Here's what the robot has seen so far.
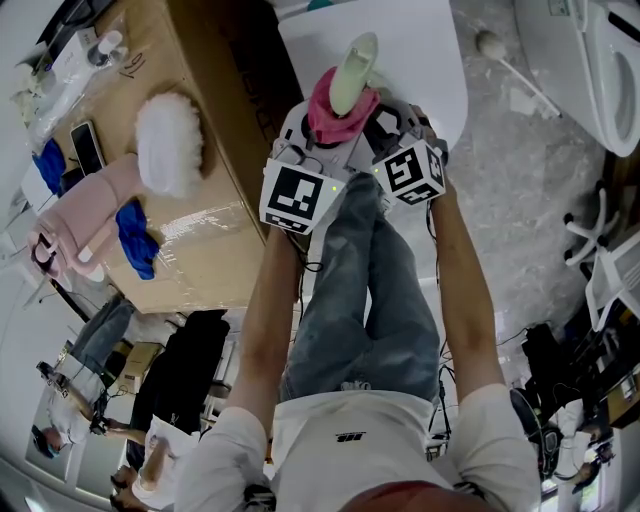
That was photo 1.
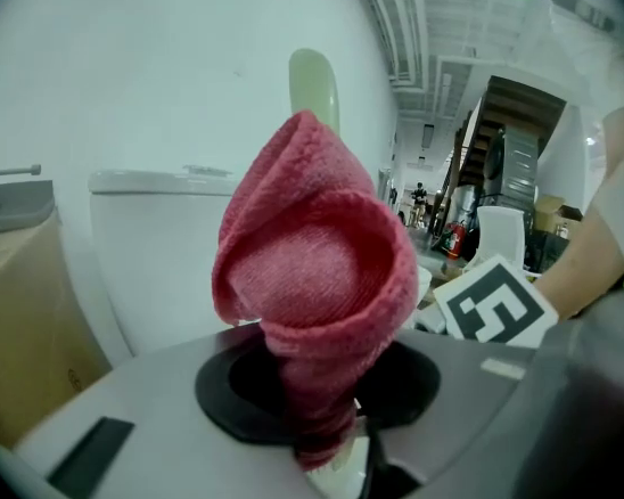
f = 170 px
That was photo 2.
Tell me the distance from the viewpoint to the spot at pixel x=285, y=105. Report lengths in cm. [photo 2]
54.2 centimetres.
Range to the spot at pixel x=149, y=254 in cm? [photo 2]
18.7 centimetres.
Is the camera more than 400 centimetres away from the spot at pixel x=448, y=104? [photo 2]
No.
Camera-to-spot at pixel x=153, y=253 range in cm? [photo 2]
19.1 centimetres.
